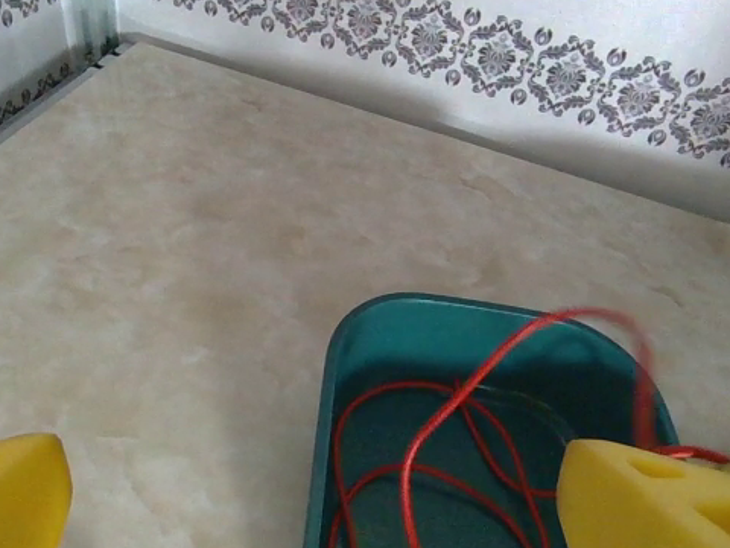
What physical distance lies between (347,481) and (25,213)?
0.282 m

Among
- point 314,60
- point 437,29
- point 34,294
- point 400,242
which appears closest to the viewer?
point 34,294

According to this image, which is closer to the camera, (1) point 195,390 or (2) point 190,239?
(1) point 195,390

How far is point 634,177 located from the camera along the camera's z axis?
55.1cm

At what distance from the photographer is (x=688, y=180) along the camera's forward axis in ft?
1.771

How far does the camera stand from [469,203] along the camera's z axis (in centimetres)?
48.7

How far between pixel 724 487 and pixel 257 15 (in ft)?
1.820

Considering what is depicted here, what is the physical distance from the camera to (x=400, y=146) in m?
0.522

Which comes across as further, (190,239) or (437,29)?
(437,29)

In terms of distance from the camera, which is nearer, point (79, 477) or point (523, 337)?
point (79, 477)

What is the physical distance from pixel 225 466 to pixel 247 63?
414 millimetres

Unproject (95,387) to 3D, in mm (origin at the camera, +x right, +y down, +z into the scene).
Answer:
(-148, 62, 318)

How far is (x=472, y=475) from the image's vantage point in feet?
1.065

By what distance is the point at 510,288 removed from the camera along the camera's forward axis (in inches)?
16.89

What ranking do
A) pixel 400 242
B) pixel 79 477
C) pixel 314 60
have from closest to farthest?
pixel 79 477 < pixel 400 242 < pixel 314 60

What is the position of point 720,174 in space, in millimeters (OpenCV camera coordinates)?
(300, -85, 530)

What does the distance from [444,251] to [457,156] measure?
0.405 ft

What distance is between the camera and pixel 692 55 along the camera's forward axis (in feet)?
1.556

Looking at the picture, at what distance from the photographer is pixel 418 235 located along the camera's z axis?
0.450 m

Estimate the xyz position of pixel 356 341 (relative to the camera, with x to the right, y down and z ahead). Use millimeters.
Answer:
(-5, 35, 312)

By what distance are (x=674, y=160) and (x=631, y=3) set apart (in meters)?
0.143

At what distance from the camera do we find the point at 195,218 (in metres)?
0.419

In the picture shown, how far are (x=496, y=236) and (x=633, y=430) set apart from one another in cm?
18.9
